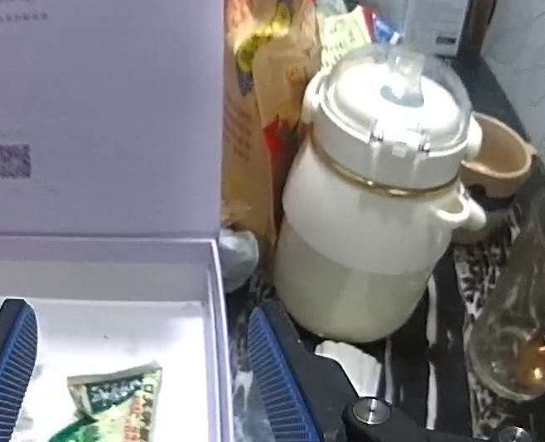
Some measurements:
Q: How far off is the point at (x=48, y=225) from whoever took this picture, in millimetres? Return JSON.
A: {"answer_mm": 264}
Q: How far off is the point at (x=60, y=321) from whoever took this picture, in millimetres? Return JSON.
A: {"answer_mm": 288}
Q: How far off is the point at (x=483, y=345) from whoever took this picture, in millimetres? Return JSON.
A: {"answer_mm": 297}
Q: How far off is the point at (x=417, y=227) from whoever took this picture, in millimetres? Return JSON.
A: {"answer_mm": 240}
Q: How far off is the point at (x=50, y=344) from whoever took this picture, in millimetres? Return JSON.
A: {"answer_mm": 276}
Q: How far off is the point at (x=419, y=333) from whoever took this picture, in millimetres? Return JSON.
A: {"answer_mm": 325}
